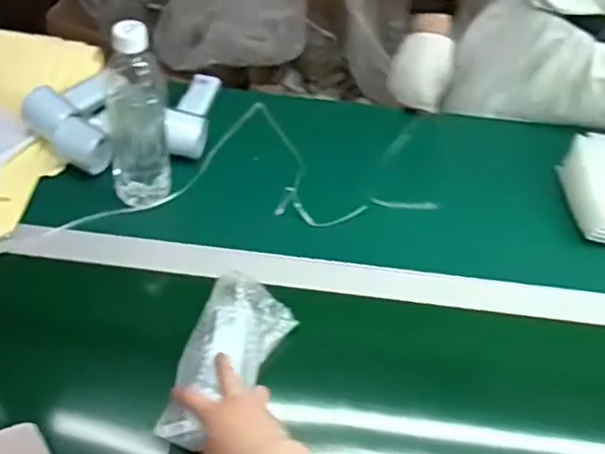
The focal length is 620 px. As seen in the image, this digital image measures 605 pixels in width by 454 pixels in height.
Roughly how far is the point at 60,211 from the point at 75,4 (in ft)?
3.570

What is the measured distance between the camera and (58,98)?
78.6 cm

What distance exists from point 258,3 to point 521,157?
2.593ft

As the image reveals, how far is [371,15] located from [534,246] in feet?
3.305

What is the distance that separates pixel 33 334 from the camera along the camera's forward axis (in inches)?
38.73

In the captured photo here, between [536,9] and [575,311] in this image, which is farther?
[536,9]

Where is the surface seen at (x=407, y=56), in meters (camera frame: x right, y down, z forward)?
(0.137, -0.227, 0.913)

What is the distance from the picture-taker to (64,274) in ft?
3.288

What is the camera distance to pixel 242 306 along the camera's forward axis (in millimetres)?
633

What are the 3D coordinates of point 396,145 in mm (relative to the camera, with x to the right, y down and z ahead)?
(122, -106, 884)

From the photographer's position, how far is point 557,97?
891mm

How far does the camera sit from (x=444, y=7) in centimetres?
92.9

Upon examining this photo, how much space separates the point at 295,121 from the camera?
2.906 feet

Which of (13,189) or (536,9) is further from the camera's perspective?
(536,9)

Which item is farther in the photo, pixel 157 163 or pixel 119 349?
pixel 119 349

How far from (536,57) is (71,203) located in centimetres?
61.4

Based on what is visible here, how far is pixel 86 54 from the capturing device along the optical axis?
2.874 feet

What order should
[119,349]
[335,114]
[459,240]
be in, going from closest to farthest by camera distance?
[459,240] → [335,114] → [119,349]

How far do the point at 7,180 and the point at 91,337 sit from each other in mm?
414

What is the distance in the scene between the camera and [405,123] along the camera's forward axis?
0.907 m

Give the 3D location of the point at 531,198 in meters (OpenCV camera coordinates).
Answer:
(0.280, -0.030, 0.832)

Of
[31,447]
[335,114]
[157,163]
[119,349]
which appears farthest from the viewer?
[119,349]

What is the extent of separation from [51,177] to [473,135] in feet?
1.814
